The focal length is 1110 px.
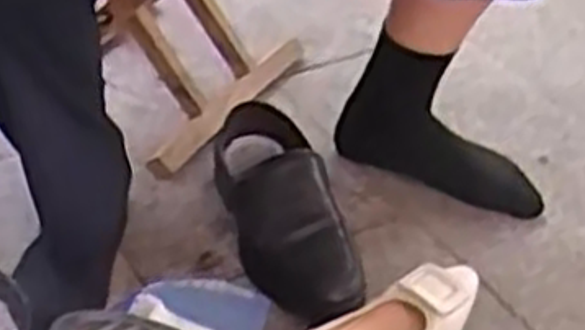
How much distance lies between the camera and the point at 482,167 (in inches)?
44.46

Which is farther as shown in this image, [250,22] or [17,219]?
[250,22]

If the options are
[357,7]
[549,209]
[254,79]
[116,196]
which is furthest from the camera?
[357,7]

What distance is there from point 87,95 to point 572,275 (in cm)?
49.5

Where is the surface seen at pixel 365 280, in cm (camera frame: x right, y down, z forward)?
(6.9, 11.0, 105.8)

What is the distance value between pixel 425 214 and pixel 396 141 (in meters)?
0.092

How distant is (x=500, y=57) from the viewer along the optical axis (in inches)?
52.92

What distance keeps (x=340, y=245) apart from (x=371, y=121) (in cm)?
20.4

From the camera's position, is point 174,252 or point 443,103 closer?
point 174,252

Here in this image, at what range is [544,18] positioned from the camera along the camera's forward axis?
139.2 centimetres

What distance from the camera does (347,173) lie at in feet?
3.883

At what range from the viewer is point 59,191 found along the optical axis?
1.003 meters

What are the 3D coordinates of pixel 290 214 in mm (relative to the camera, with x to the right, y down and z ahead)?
(-2, 46, 1033)

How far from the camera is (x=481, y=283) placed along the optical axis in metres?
1.033

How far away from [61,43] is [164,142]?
329mm

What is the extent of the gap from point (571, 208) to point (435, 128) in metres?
0.164

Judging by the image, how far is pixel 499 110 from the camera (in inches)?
50.00

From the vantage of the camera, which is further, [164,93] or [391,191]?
[164,93]

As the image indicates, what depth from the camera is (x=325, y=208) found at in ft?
3.364

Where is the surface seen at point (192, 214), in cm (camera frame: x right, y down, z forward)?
(-10.2, 5.1, 113.0)

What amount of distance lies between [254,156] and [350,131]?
0.119 m

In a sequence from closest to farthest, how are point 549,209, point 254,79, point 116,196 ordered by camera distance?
1. point 116,196
2. point 549,209
3. point 254,79

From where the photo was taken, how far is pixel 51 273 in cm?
106.5
